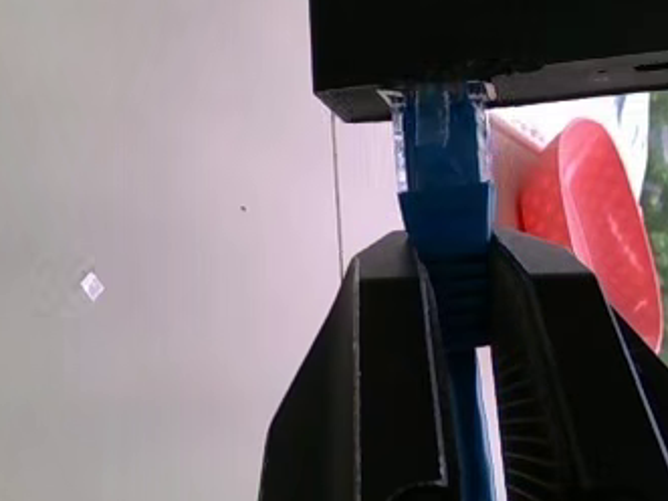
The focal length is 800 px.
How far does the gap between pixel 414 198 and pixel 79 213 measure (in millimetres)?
158

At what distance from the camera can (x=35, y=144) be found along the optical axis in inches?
8.56

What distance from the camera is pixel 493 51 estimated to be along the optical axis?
3.46 inches

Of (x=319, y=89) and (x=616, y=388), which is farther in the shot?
(x=319, y=89)

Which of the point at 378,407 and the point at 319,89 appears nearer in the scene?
the point at 378,407

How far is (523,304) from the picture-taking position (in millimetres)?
76

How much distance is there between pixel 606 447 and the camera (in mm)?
62

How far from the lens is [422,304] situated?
0.079 meters

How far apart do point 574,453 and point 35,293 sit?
17.9 cm

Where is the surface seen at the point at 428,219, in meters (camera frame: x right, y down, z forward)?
(0.011, -0.004, 0.092)

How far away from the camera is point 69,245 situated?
0.730 ft

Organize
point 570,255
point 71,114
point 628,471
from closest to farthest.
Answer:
1. point 628,471
2. point 570,255
3. point 71,114

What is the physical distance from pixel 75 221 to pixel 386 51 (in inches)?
6.16

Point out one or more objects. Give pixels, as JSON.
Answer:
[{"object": "clear plug", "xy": [442, 118]}]

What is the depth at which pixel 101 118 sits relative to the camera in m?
0.238

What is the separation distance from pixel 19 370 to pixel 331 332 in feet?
0.494

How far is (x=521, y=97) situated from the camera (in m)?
0.096

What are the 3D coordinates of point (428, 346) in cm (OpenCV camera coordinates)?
(0.9, 0.9, 7.2)
